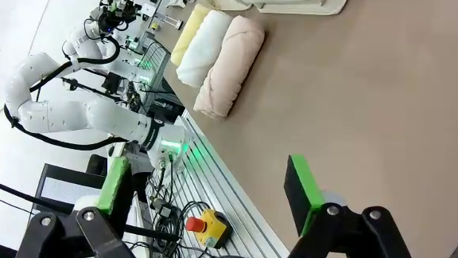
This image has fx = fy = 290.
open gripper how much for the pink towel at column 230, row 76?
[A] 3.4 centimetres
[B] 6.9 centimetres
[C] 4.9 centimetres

B

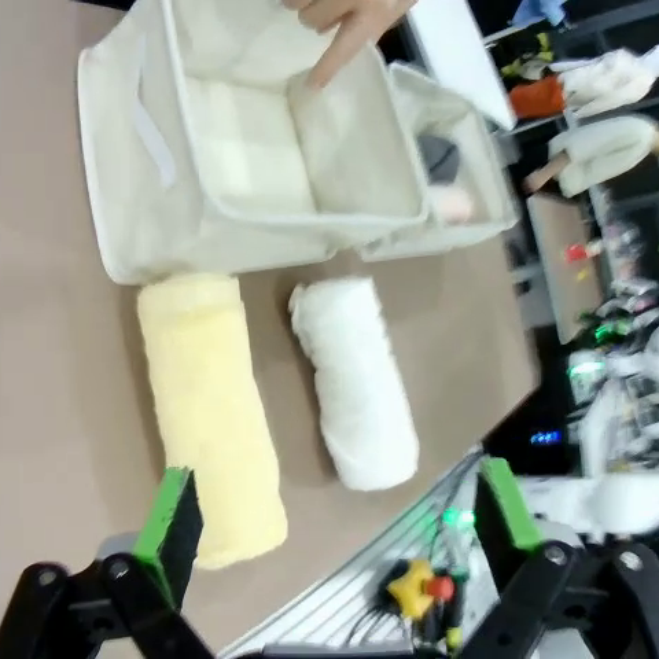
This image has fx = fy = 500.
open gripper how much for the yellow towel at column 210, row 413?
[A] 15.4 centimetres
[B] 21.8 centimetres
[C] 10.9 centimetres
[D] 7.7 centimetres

D

